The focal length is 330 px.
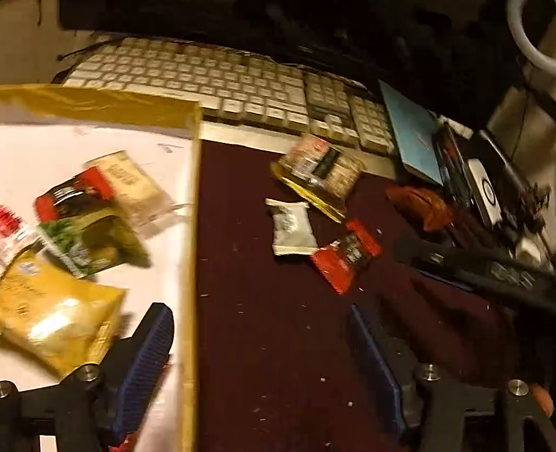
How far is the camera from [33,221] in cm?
18.6

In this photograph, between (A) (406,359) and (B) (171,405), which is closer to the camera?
(A) (406,359)

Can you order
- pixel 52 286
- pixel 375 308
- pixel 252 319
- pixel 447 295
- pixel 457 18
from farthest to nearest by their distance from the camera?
pixel 457 18 → pixel 447 295 → pixel 375 308 → pixel 252 319 → pixel 52 286

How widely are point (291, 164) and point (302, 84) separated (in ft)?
0.525

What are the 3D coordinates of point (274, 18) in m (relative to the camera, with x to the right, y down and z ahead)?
(-0.001, -0.270, 0.362)

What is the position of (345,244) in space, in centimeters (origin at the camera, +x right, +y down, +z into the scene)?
(5.3, 1.4, 25.0)

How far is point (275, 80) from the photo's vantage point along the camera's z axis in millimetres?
381

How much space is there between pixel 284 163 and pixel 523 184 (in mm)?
336

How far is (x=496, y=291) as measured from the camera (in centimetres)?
13.2

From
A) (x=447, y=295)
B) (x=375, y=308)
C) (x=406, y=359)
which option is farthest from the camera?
(x=447, y=295)

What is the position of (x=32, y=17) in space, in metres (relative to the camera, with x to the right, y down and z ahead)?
(-0.995, -0.866, 0.840)

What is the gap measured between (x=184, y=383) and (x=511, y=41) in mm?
572

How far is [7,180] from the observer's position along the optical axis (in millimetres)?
198

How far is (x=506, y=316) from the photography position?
0.883 ft

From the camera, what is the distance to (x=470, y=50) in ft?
1.229

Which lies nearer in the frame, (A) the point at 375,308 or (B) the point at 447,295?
(A) the point at 375,308

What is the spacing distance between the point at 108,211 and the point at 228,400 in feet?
0.439

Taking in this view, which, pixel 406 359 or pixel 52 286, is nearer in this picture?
pixel 406 359

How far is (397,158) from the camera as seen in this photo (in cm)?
39.7

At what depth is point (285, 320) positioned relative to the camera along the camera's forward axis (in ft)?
0.673

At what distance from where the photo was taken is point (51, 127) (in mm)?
254

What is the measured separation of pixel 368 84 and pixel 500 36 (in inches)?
9.33

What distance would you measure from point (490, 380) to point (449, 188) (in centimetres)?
23.1
